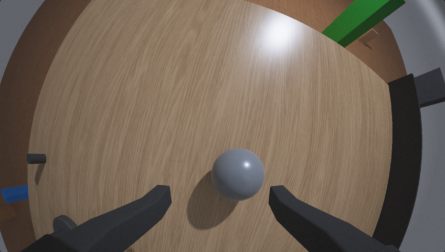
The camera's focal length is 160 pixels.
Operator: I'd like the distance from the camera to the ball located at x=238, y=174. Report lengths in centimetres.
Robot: approx. 15.9 centimetres
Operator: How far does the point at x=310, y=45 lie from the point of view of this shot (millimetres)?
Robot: approx. 278 millimetres
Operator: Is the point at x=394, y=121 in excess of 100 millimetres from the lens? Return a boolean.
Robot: true
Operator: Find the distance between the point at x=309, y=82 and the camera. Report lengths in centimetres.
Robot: approx. 26.3 centimetres
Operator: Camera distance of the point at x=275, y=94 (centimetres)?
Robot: approx. 24.8 centimetres
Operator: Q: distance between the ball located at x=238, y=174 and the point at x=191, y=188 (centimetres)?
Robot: approx. 9.0 centimetres
